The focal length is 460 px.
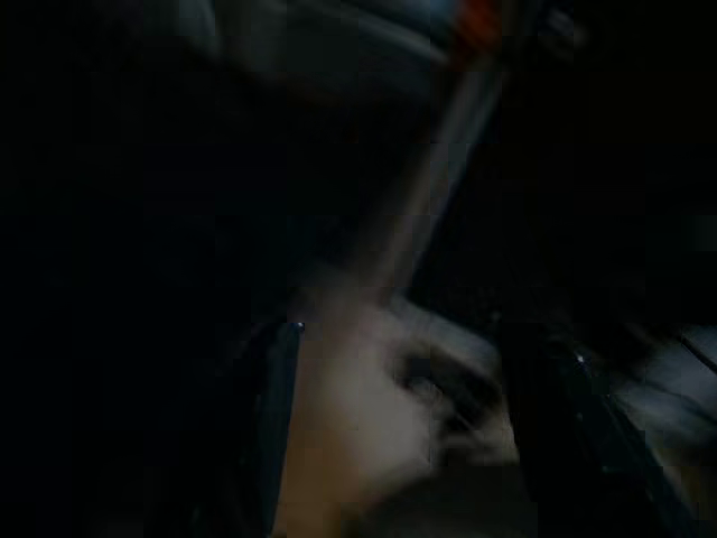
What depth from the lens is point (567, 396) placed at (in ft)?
0.242

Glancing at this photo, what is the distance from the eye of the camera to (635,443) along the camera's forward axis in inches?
2.64

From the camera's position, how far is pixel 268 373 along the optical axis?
83 millimetres

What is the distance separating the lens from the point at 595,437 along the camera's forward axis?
0.220 ft

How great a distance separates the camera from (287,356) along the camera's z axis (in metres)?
0.093

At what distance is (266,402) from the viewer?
7.8 cm

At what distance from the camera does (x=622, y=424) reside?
7.0 cm

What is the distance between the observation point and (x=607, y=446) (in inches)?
2.59

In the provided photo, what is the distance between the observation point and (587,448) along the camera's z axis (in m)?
0.067
